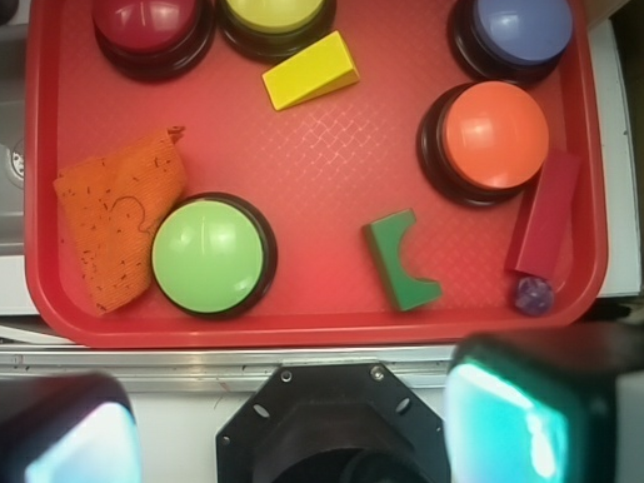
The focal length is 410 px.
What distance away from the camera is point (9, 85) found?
0.286 m

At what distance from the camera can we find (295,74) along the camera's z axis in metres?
0.286

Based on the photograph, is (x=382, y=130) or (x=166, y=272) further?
(x=382, y=130)

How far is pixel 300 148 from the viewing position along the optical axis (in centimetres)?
29.5

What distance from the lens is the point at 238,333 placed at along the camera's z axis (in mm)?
274

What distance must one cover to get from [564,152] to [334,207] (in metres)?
0.168

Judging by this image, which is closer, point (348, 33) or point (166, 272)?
point (166, 272)

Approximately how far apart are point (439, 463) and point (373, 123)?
23.7 centimetres

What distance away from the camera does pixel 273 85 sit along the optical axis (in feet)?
0.955

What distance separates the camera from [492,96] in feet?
0.890

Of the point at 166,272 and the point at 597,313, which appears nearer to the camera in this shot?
the point at 166,272

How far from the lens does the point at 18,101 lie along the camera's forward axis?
0.286 m

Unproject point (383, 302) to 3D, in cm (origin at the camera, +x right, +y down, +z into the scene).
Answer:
(4.3, 4.3, 29.3)

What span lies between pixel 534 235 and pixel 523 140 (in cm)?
6.6

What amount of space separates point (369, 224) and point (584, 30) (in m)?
0.228

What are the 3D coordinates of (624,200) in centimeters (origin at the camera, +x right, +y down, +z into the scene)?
(23.4, -3.2, 31.7)

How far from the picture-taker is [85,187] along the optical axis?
26.9cm

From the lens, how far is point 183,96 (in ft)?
0.957

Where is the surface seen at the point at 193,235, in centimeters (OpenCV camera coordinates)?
(-8.0, -0.4, 25.2)

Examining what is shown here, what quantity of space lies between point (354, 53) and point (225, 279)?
188 mm

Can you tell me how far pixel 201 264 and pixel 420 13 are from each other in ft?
0.799
